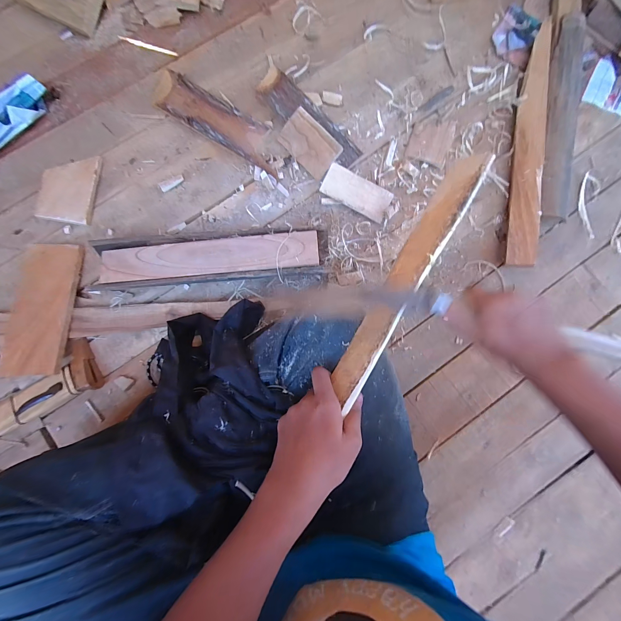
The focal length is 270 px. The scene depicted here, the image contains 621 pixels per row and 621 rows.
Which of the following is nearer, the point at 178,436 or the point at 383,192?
the point at 178,436

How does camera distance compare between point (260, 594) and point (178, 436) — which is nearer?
point (260, 594)

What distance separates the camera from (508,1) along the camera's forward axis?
616 mm

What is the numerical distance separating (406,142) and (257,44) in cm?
38.6

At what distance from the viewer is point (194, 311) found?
506mm

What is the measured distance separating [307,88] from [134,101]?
1.181ft

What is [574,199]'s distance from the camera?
55.9 cm

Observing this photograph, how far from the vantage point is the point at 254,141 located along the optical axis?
0.55m

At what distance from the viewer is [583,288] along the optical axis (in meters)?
0.54

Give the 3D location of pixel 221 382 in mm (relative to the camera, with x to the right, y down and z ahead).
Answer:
(-118, 96, 364)

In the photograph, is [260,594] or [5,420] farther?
[5,420]

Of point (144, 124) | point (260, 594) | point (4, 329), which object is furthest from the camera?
point (144, 124)

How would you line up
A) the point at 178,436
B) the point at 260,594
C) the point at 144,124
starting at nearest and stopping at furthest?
the point at 260,594 → the point at 178,436 → the point at 144,124

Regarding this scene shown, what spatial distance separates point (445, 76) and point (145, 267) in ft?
2.39

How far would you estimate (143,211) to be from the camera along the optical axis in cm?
54.5

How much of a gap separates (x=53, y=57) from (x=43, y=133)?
17.5cm

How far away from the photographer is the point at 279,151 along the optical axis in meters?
0.56

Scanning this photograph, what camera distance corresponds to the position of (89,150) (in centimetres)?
54.6

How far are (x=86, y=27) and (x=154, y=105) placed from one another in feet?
0.73

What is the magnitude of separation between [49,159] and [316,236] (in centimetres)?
55.8

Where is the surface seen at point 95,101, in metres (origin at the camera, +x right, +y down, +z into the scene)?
(-0.444, -0.431, 0.561)

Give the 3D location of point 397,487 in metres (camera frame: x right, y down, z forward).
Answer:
(0.112, 0.226, 0.348)

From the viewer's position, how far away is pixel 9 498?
283mm
